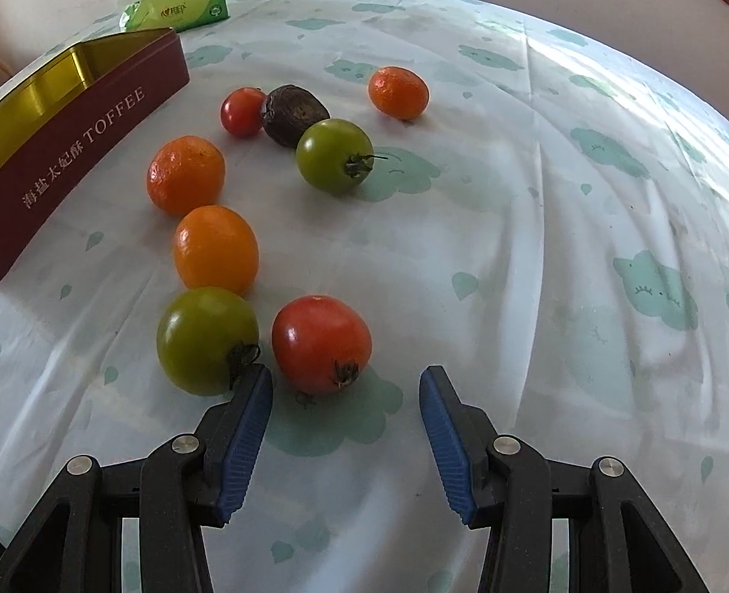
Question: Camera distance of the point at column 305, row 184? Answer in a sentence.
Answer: From where the picture was taken, the point at column 305, row 184 is about 0.183 m away.

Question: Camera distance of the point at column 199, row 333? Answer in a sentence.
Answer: From where the picture was taken, the point at column 199, row 333 is about 0.106 m away.

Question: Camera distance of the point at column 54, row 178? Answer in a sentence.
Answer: From where the picture was taken, the point at column 54, row 178 is about 0.164 m away.

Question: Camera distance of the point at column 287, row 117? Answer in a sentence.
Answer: From where the picture was taken, the point at column 287, row 117 is about 0.179 m away.

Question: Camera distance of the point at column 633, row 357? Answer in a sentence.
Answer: From where the picture was taken, the point at column 633, row 357 is about 0.138 m away.

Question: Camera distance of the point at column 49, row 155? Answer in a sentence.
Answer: From where the picture was taken, the point at column 49, row 155 is about 0.154 m away.

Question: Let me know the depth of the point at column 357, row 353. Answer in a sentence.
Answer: In camera coordinates, the point at column 357, row 353 has a depth of 0.115 m.

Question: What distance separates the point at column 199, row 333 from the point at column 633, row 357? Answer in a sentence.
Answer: Taking depth into account, the point at column 199, row 333 and the point at column 633, row 357 are 0.180 m apart.

